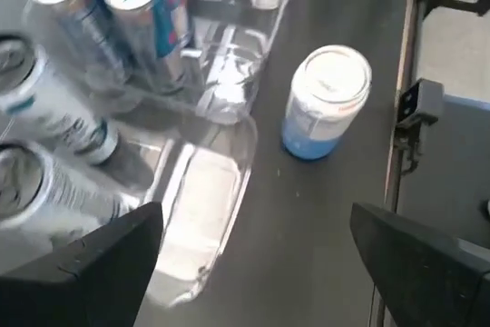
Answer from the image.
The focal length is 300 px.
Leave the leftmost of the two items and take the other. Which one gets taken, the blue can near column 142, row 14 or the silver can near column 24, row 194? the blue can
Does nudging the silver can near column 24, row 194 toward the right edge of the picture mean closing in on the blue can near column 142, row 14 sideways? yes
